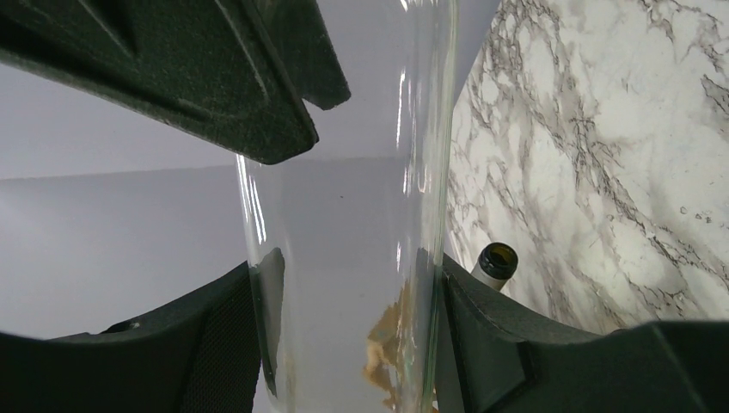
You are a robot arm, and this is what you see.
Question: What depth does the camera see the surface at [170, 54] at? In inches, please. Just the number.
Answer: 2.6

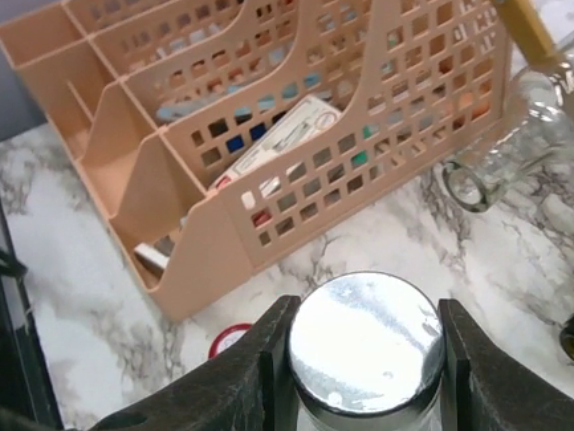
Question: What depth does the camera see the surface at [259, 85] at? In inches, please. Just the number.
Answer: 17.2

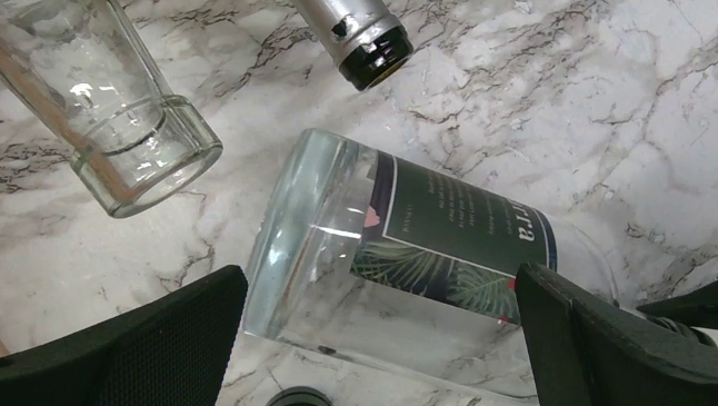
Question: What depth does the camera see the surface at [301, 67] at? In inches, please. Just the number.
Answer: 10.2

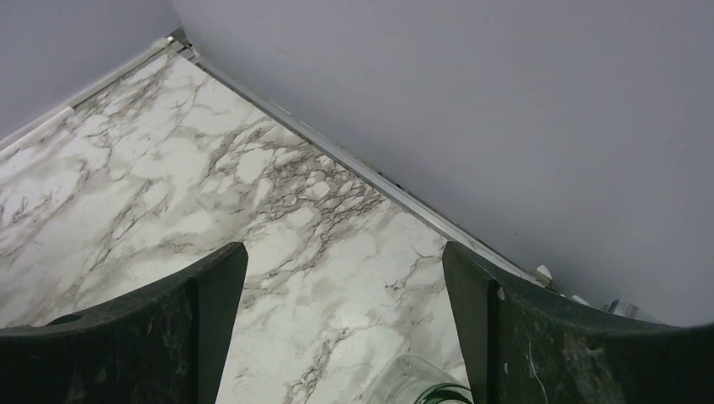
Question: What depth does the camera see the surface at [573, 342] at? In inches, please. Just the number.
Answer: 2.4

